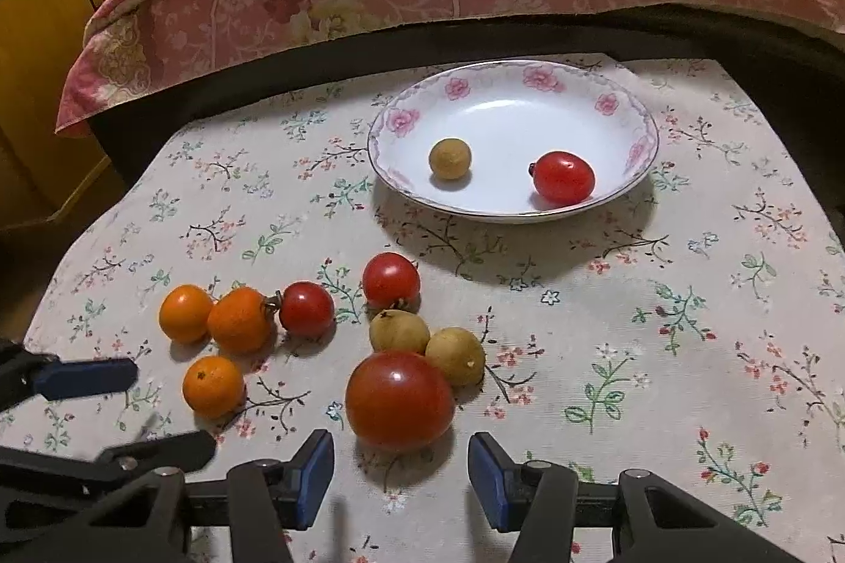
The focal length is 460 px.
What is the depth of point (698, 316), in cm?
18.7
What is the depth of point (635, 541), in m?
0.060
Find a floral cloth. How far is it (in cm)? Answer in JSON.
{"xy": [685, 329], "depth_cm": 18.6}
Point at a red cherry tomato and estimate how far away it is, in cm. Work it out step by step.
Pixel: (396, 398)
Endpoints: (345, 401), (453, 401)
Size in the image = 453 - 345 = 108 px
Actual size ≈ 4.1 cm
Distance = focal length · actual size / size in the image = 460 · 4.1 / 108 = 17.5 cm
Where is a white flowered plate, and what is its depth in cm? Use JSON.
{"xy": [515, 112], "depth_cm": 29.4}
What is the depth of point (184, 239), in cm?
30.9
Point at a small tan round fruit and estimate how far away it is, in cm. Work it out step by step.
Pixel: (454, 351)
Endpoints: (436, 332), (481, 379)
Size in the image = √((481 - 436)² + (379 - 332)²) = 65 px
Actual size ≈ 2.8 cm
Distance = focal length · actual size / size in the image = 460 · 2.8 / 65 = 19.8 cm
